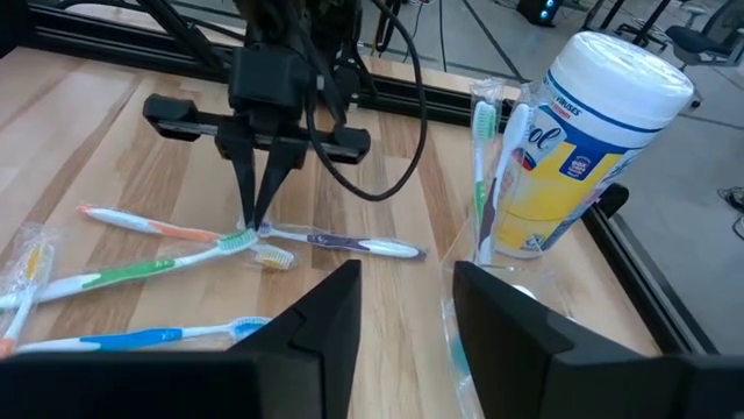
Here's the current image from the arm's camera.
Hauling the purple-handled toothbrush at [380, 246] over to the white toothbrush at [517, 126], which side of the purple-handled toothbrush at [380, 246] is the trailing side, right or left?
left
To wedge a folded napkin into the gap between the purple-handled toothbrush at [380, 246] and the white toothbrush at [517, 126], which side of the white toothbrush at [517, 126] should it go against, from the camera's view: right or left?
left
